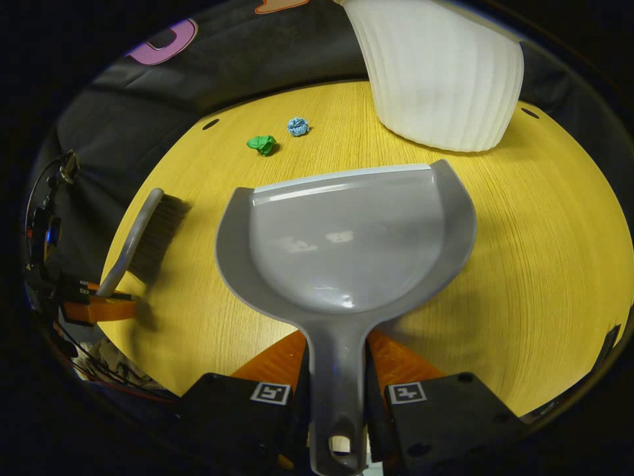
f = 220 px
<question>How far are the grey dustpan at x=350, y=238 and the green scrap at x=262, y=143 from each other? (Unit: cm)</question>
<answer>18.9</answer>
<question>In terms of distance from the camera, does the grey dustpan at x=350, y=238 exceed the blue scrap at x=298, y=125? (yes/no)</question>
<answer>No</answer>
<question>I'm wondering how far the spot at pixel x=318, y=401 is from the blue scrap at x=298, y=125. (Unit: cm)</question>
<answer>33.0</answer>
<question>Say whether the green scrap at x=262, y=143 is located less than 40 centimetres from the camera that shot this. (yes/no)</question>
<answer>Yes</answer>
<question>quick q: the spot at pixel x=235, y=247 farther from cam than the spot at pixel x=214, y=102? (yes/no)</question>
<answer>No</answer>
